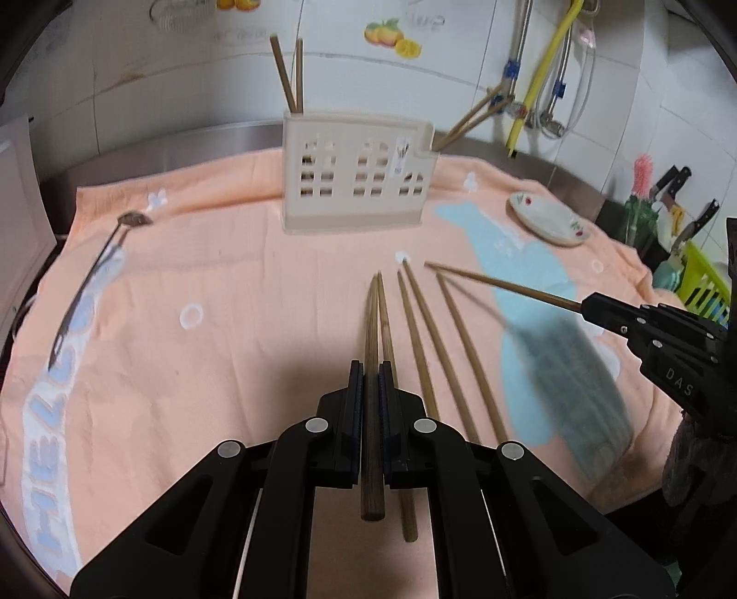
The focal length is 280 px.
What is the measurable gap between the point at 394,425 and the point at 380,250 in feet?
0.88

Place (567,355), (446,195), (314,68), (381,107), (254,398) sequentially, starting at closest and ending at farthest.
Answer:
(254,398) → (567,355) → (314,68) → (381,107) → (446,195)

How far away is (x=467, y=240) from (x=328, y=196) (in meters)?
0.20

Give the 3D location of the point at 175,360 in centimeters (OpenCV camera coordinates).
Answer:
(-15.4, 4.9, 18.1)

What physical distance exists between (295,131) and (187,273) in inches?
7.08

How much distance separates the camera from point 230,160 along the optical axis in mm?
336

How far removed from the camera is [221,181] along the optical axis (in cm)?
33.9

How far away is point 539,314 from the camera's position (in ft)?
0.94

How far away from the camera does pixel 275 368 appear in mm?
196

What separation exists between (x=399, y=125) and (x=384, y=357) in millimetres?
242

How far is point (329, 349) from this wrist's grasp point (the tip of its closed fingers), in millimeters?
93

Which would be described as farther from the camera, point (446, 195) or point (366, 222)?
point (446, 195)

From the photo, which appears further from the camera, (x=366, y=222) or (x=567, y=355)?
(x=366, y=222)

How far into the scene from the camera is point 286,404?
7.02 inches

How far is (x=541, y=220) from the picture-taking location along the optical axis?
493 millimetres

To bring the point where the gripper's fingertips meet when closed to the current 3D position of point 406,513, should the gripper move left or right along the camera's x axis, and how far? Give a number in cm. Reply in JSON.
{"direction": "right", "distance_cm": 2.2}

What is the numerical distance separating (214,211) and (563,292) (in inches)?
19.52

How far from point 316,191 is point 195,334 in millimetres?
198

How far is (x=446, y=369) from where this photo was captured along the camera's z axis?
0.22 meters

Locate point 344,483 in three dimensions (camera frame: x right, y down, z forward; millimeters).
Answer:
(-7, 50, 64)

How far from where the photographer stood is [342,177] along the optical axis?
29.6 centimetres

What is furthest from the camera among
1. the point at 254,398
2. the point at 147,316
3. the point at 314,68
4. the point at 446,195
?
the point at 446,195

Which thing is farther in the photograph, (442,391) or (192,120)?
(192,120)

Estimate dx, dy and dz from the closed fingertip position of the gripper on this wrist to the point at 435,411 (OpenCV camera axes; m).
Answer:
(0.046, 0.046, 0.057)

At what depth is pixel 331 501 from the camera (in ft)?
0.45

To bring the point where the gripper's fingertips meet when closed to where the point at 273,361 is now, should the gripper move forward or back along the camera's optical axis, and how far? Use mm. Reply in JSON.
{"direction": "forward", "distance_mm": 70}

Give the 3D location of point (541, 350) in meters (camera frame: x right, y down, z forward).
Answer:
(0.173, 0.054, 0.248)
